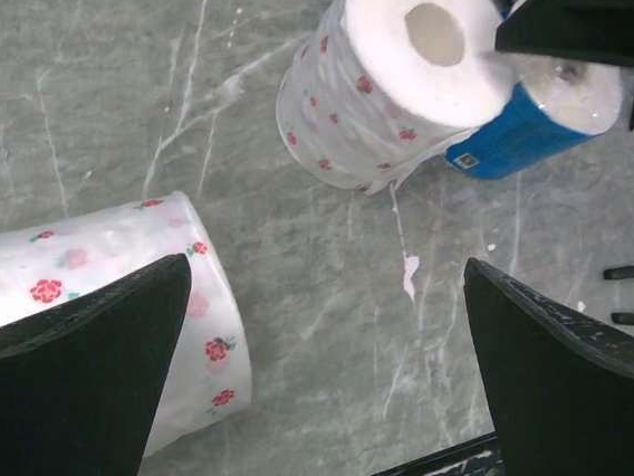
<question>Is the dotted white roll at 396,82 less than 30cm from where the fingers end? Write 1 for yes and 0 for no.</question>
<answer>1</answer>
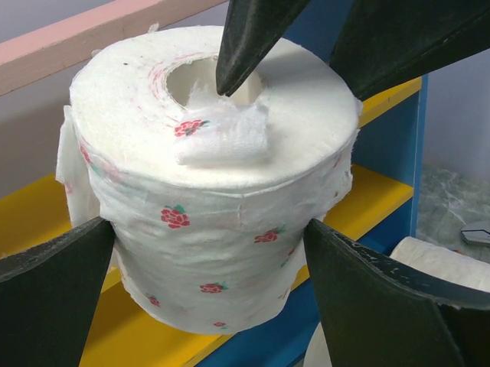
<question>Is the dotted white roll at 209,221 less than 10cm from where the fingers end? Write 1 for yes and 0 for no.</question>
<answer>1</answer>
